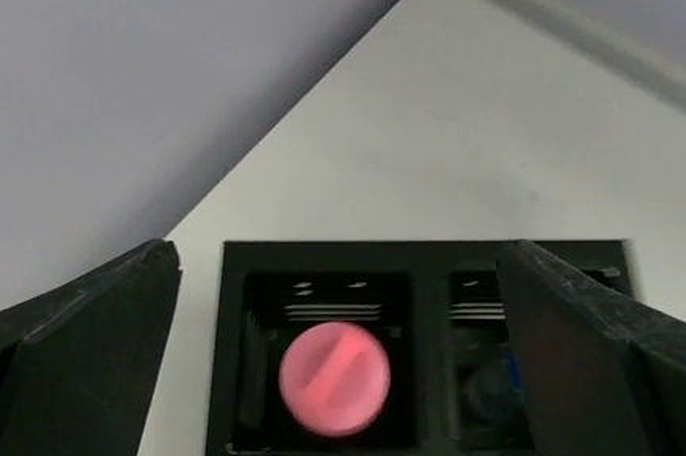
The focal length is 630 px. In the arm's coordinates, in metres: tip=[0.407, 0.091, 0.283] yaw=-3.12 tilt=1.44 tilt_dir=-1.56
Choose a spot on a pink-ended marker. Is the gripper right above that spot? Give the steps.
Pink-ended marker: at (335, 378)
Spot straight below the gripper: (327, 365)
Error right in the picture ≈ 0.003 m
Error up in the picture ≈ -0.004 m
Picture right, in the arm's axes = (cos(yaw), sin(yaw)) = (cos(-3.12), sin(-3.12)) = (-1.000, -0.022)
Picture up, in the arm's axes = (-sin(yaw), cos(yaw)) = (0.022, -1.000)
Move = error right × picture right + error up × picture up = 0.003 × (-1.000, -0.022) + (-0.004) × (0.022, -1.000) = (-0.003, 0.004) m
Goal = tip + move = (0.407, 0.091) + (-0.003, 0.004) = (0.404, 0.095) m
Distance to move = √((-0.003)² + 0.004²) = 0.005 m
Lined up (within 0.02 m)? 0.005 < 0.02, so yes
